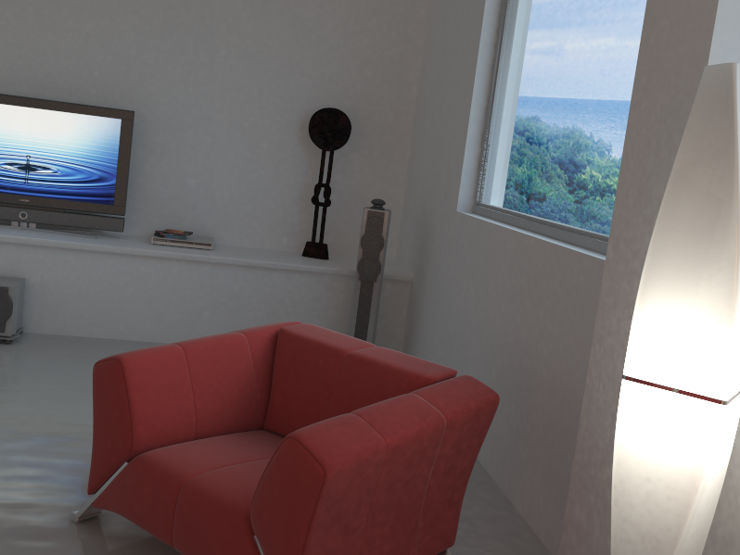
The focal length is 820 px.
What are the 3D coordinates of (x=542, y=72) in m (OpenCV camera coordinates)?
(0.89, -1.06, 4.21)

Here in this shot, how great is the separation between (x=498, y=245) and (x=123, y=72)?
328cm

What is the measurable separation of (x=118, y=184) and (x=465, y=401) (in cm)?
386

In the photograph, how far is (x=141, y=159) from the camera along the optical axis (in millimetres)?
6091

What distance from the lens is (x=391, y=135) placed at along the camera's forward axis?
21.0ft

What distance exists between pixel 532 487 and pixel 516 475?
19cm

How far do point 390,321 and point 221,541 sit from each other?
3600 mm

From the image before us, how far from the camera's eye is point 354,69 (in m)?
6.25

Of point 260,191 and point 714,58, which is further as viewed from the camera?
point 260,191

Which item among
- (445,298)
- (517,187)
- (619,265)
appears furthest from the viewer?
(445,298)

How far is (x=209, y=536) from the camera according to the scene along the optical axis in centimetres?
253

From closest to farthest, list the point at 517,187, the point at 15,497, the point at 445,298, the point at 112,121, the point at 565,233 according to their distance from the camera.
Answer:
1. the point at 15,497
2. the point at 565,233
3. the point at 517,187
4. the point at 445,298
5. the point at 112,121

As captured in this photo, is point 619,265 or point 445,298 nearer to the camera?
point 619,265

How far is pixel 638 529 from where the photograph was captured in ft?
6.31

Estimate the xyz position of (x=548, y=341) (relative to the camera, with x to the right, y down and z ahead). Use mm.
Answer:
(763, 273, 3523)

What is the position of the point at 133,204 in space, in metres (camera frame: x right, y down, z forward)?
(-1.77, -0.55, 6.13)

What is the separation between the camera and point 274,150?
6.25 m

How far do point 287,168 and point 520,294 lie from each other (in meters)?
2.90

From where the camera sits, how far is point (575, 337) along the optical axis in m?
3.27

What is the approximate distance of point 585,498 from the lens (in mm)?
2653

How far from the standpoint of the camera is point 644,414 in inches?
73.8

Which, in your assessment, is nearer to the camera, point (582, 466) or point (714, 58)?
point (714, 58)

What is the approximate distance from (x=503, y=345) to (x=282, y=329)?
3.98 ft
